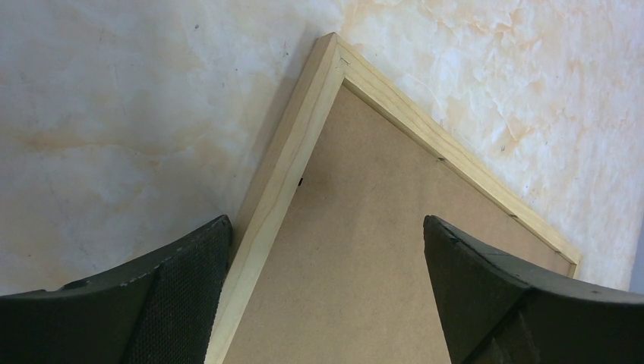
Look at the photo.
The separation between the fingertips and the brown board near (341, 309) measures 7.1 centimeters.
